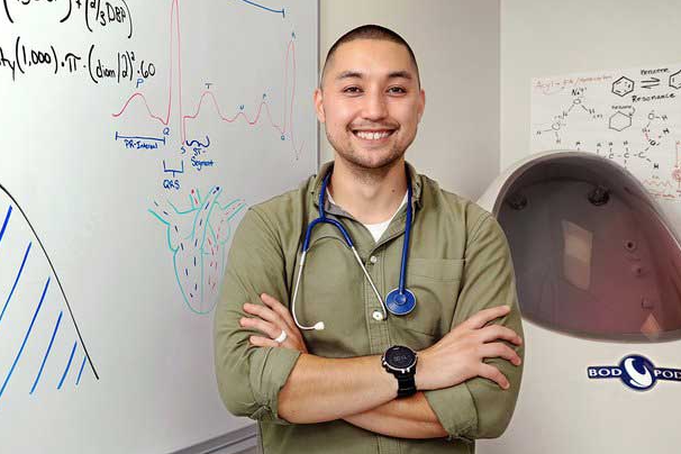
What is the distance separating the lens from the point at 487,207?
235 centimetres

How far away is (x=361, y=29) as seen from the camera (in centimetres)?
139

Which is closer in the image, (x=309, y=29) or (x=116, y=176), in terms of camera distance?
(x=116, y=176)

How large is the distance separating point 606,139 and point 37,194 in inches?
87.8

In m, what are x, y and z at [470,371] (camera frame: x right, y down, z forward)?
(0.20, 0.22, 1.23)

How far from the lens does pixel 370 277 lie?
1342 millimetres

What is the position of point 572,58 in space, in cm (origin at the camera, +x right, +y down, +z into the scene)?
(86, -63, 296)

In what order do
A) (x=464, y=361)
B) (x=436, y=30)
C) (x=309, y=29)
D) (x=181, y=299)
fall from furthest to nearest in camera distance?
(x=436, y=30) > (x=309, y=29) > (x=181, y=299) > (x=464, y=361)

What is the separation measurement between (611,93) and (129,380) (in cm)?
215

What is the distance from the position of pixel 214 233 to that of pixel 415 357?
60 centimetres

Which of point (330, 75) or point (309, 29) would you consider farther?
point (309, 29)

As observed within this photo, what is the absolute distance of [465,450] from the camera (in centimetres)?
137

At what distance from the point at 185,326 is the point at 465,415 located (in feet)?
2.06

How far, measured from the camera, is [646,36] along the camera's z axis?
112 inches

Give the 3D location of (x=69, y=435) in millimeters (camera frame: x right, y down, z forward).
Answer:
(-484, 372, 1334)

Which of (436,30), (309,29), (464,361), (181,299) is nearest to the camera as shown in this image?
(464,361)

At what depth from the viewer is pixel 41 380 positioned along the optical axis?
128 cm

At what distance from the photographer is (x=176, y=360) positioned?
61.4 inches

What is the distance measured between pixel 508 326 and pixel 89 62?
87 centimetres

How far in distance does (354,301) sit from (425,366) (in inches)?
6.7

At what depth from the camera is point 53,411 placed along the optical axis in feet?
4.28

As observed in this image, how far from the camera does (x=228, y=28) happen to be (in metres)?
1.66
